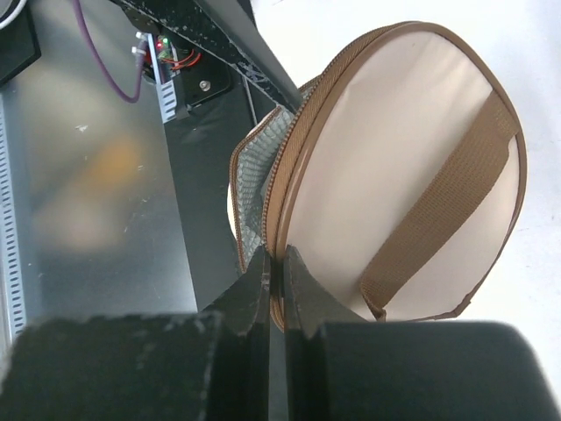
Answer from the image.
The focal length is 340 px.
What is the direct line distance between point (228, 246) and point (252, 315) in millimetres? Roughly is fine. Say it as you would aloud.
Three hundred forty-five millimetres

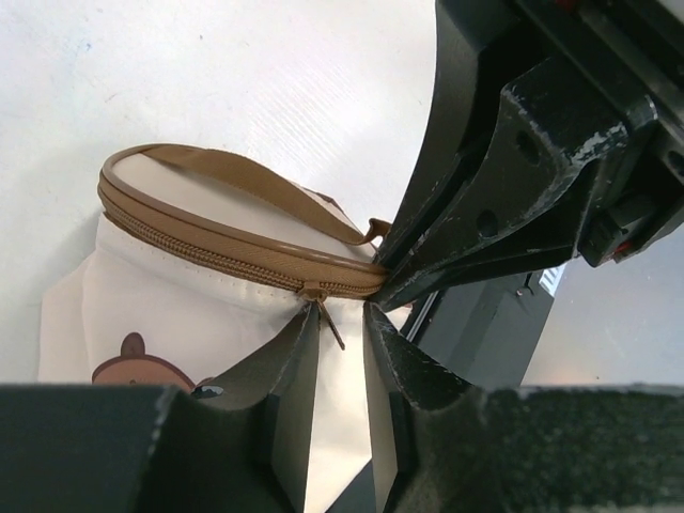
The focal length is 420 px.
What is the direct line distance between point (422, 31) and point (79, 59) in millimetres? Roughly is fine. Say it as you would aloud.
Three hundred twenty-five millimetres

